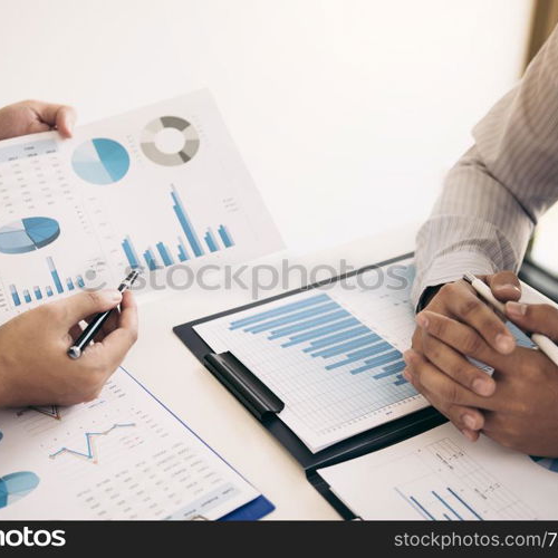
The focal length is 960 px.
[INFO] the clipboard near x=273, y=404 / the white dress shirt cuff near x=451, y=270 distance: 9 inches
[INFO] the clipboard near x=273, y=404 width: 8 inches
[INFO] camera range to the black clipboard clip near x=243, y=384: 33 inches
